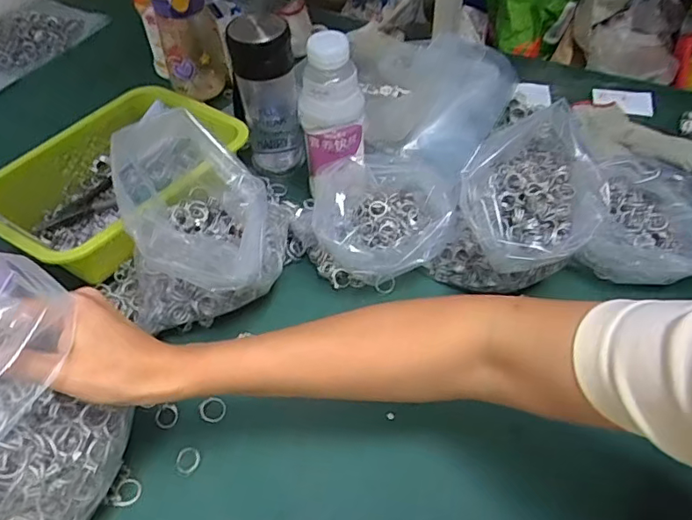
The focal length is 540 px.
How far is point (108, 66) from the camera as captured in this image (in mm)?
832

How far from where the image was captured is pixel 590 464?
0.407 metres

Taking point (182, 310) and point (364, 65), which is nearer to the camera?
point (182, 310)

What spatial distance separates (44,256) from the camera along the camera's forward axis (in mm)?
501

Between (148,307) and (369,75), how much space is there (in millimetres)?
484

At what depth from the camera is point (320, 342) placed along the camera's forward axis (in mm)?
354

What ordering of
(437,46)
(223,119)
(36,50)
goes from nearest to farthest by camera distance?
1. (223,119)
2. (437,46)
3. (36,50)

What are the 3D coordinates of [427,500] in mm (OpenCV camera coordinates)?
(64, 189, 423)

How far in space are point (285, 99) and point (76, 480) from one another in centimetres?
47.4

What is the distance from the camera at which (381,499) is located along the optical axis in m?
0.425

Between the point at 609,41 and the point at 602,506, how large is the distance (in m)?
1.422

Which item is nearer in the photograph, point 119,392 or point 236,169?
point 119,392

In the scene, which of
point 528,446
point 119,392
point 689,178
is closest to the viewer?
point 119,392

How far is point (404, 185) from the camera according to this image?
1.908 feet

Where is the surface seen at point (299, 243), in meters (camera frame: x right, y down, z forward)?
(-0.051, -0.018, 0.590)

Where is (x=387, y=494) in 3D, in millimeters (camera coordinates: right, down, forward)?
(33, 187, 427)

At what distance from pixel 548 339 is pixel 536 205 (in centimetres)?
21.0

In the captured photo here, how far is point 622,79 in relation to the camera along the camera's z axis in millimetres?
778

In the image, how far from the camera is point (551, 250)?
1.564 feet

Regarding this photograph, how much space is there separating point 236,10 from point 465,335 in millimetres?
617

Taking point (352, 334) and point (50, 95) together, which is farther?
point (50, 95)

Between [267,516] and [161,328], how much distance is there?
195 millimetres

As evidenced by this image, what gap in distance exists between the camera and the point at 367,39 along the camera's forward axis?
0.825 meters
